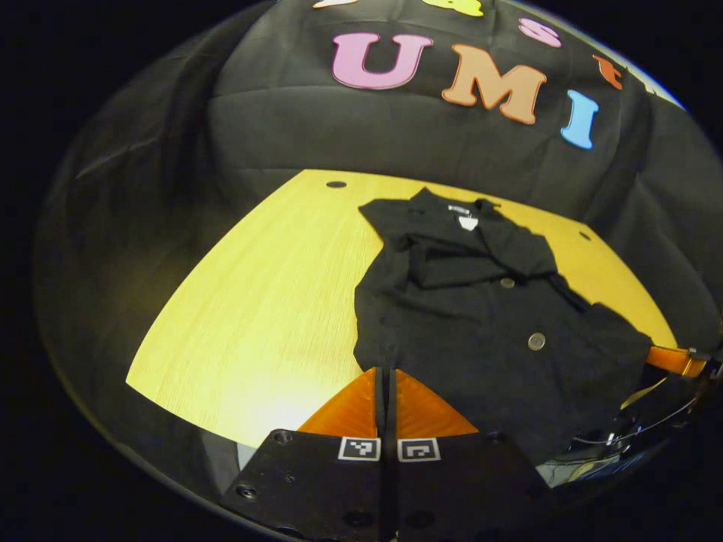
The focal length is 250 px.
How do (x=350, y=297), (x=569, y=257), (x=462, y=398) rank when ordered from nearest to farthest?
(x=462, y=398)
(x=350, y=297)
(x=569, y=257)

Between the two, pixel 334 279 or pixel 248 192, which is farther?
pixel 248 192

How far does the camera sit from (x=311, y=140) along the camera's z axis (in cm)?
63.9

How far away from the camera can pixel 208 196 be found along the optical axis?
2.321 feet

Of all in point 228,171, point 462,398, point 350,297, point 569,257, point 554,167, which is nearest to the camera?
point 462,398

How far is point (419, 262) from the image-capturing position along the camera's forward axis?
30.0 centimetres

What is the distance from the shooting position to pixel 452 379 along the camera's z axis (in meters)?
0.184

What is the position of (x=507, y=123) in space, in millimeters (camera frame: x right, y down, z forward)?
(434, -534, 498)

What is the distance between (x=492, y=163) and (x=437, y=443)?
819 mm

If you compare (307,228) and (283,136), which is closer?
(307,228)

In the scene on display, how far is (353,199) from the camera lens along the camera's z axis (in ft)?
1.646

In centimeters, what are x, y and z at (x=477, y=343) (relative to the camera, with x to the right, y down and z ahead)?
(11.9, 8.7, 21.8)

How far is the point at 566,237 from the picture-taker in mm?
478

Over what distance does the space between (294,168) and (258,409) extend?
75.8 cm

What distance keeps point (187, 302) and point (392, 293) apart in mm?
259

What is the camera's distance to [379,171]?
2.284 feet

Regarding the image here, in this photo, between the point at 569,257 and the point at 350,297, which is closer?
the point at 350,297

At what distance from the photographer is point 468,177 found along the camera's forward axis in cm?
66.2

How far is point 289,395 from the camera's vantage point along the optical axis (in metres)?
0.172

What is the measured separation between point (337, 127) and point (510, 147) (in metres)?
0.552

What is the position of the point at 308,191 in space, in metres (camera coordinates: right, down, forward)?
(-0.130, -0.214, 0.532)

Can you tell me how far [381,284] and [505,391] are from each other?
0.189m

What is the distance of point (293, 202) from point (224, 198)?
50.5 centimetres
